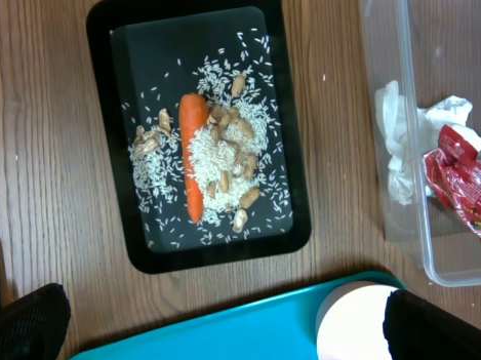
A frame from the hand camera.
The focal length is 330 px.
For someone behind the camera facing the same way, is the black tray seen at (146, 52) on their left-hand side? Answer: yes
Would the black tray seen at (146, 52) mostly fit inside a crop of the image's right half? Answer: no
